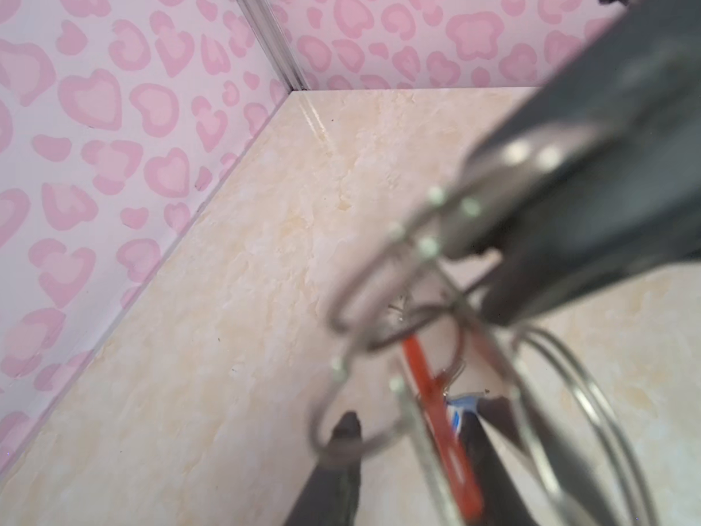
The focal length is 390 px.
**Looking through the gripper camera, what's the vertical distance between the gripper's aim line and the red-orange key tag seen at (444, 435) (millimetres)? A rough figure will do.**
20 up

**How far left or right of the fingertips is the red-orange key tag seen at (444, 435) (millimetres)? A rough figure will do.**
8 to the right

